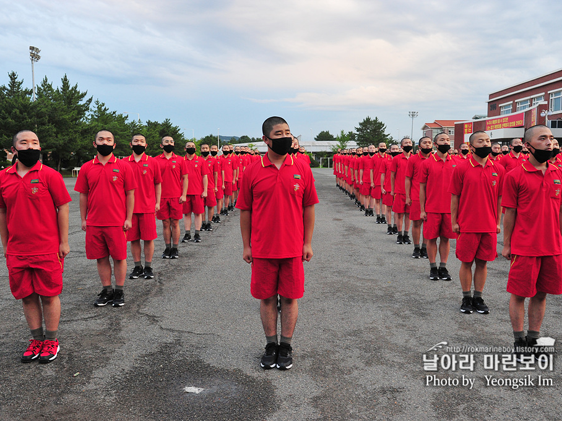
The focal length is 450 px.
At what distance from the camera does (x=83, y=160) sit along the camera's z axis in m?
44.0

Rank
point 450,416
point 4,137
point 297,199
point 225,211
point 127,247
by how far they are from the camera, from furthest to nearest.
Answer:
point 4,137 → point 225,211 → point 127,247 → point 297,199 → point 450,416

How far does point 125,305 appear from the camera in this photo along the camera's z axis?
18.7 ft

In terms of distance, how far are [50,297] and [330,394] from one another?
2.71 m

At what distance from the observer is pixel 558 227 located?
402 cm

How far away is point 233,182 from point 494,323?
11666mm

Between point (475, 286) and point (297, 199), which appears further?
point (475, 286)

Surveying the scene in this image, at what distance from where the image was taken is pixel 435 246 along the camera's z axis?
677cm

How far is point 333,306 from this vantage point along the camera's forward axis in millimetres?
5538

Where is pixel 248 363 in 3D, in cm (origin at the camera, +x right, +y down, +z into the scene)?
(-29, 139, 406)

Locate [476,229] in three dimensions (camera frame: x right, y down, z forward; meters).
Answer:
(2.28, 0.22, 5.18)

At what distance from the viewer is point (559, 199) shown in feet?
13.3

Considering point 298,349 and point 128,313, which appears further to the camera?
point 128,313

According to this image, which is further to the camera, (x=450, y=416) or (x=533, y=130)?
(x=533, y=130)

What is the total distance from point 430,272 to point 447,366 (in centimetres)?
319

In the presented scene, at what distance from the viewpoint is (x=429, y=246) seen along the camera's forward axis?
22.3ft

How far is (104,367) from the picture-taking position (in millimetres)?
3974

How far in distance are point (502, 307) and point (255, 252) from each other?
3.44m

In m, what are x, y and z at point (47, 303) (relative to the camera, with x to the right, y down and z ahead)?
(-2.19, 0.88, 4.22)

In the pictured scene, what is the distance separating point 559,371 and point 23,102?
1536 inches

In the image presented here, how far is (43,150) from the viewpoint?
36.8m

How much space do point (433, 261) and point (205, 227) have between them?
6.73 metres

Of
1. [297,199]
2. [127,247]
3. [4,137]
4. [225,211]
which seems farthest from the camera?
[4,137]
